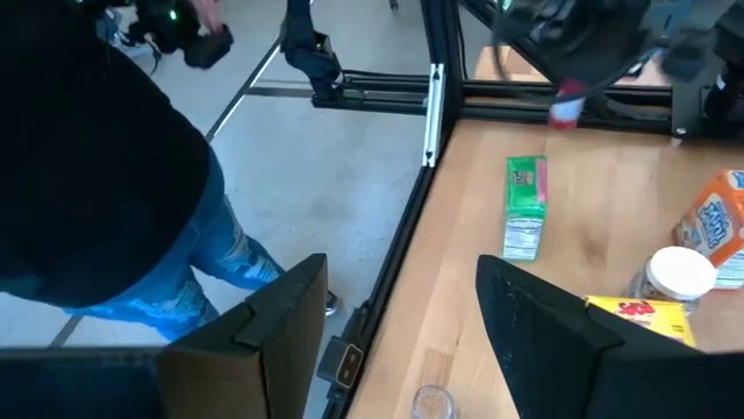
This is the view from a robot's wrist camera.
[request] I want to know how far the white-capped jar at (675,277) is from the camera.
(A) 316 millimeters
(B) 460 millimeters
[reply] (A)
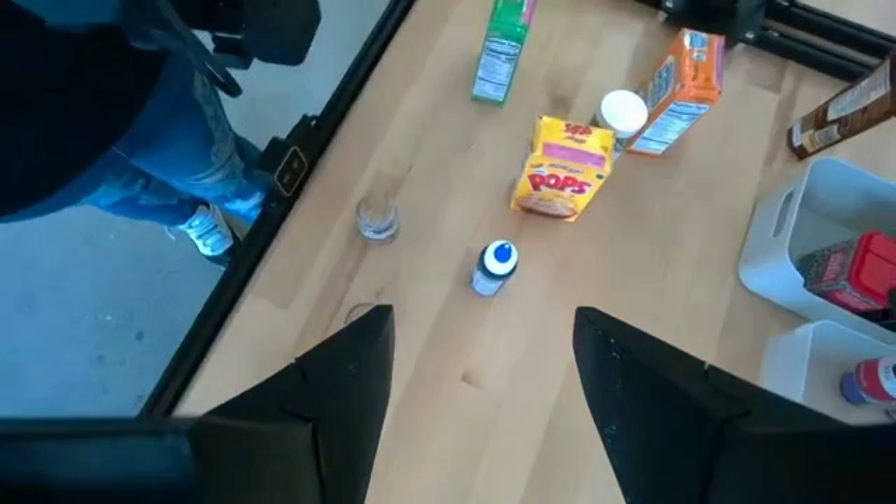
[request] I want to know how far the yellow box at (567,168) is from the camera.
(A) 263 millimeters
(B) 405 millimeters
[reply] (B)
